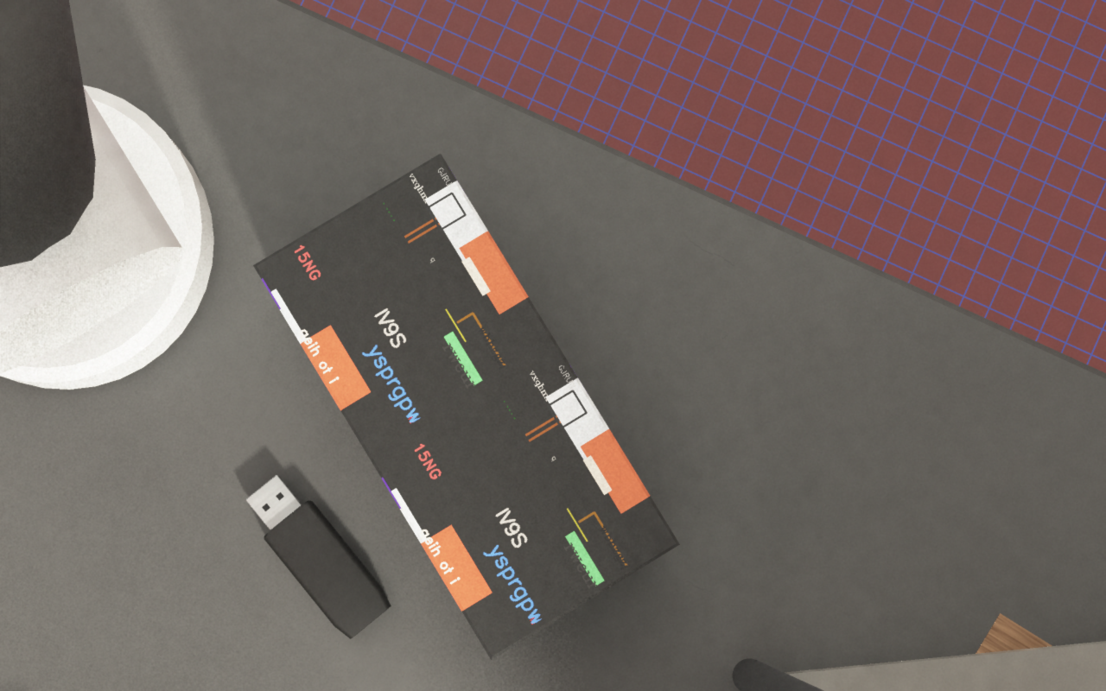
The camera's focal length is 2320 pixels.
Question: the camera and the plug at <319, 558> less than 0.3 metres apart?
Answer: No

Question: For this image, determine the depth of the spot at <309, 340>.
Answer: 0.623 metres

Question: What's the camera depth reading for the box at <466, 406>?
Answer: 0.622 metres

